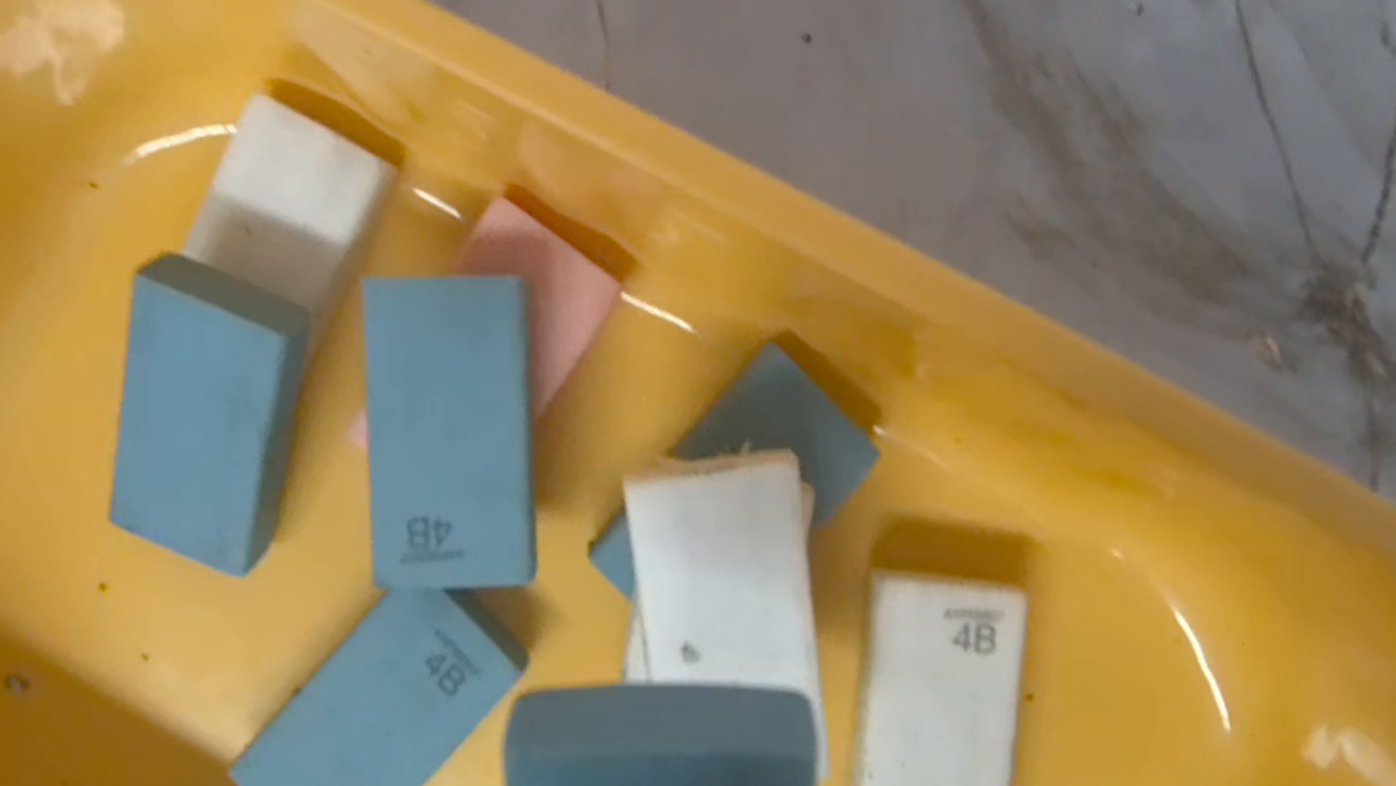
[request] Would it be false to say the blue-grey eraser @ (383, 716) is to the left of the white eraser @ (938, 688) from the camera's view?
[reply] no
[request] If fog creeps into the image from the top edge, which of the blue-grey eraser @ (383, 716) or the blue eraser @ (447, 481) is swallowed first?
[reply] the blue eraser
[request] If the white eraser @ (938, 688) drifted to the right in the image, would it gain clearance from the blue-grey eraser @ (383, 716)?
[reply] yes
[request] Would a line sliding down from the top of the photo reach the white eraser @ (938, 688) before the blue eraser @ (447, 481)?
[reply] no
